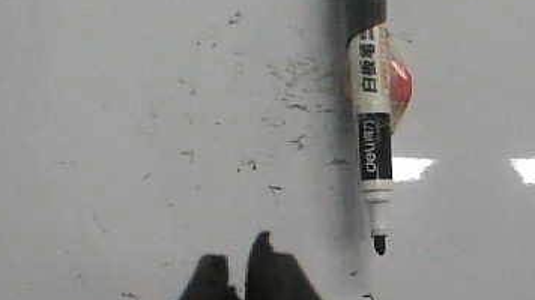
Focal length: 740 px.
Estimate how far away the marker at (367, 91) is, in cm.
30.4
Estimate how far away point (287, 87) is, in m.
0.33
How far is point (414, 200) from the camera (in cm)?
32.3
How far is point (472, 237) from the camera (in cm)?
31.9
